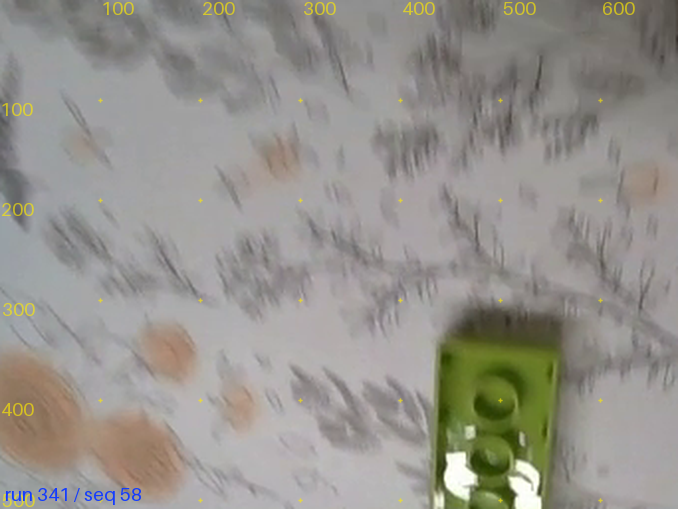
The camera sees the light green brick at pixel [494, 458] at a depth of 0.201 m.
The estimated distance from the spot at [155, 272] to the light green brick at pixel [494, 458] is 0.113 m.
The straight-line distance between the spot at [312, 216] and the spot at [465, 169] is 0.045 m.
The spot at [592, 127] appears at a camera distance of 0.190 m.
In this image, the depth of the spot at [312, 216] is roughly 0.219 m.
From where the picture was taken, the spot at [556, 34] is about 0.190 m away.
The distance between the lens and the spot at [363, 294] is 0.217 m.
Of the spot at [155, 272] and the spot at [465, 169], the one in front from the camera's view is the spot at [465, 169].
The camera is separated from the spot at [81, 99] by 0.237 m.
